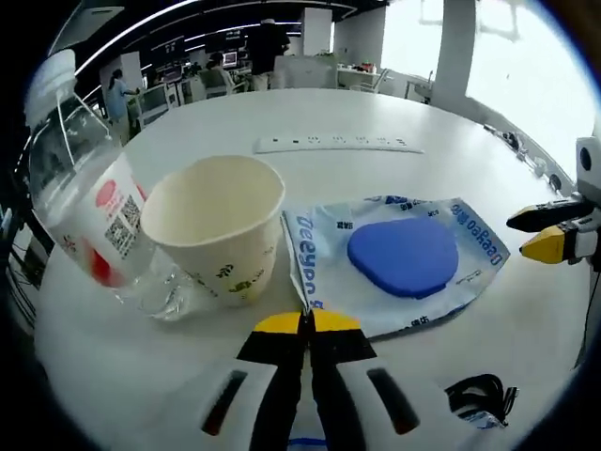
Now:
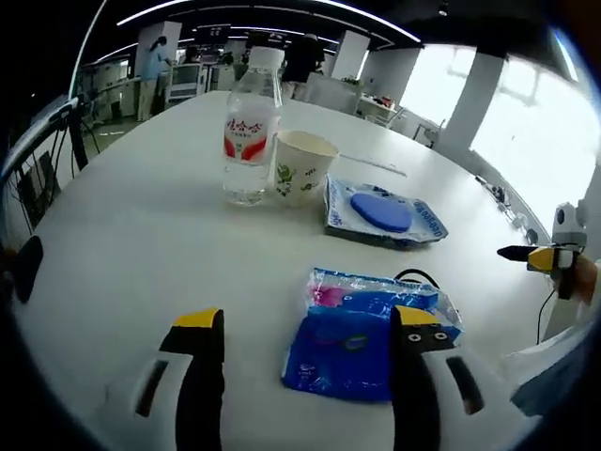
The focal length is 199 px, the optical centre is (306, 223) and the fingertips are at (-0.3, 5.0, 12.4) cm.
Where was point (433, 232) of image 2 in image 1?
[489, 259]
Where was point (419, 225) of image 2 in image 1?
[468, 254]
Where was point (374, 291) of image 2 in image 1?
out of view
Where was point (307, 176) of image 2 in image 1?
[224, 278]
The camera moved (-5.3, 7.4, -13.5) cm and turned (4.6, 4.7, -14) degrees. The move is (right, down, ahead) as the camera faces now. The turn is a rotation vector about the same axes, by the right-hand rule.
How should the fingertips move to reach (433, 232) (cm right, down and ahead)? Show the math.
Match in image 1: (489, 259)
Lens distortion: too large to triangulate
Estimated depth ~ 27.6 cm
Right of the camera ~ 20.7 cm
Down from the camera ~ 1.4 cm
Offset = (right, down, depth) - fingertips = (20.7, 1.4, 27.6) - (-0.3, 5.0, 12.4) = (21.0, -3.6, 15.2) cm
Would the fingertips close on that exact spot? no
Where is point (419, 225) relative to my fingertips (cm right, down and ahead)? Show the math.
Match in image 1: (468, 254)
Lens distortion: too large to triangulate
Estimated depth ~ 29.1 cm
Right of the camera ~ 18.7 cm
Down from the camera ~ 0.4 cm
Offset = (right, down, depth) - fingertips = (18.7, 0.4, 29.1) - (-0.3, 5.0, 12.4) = (19.0, -4.6, 16.7) cm
Would the fingertips close on that exact spot? no
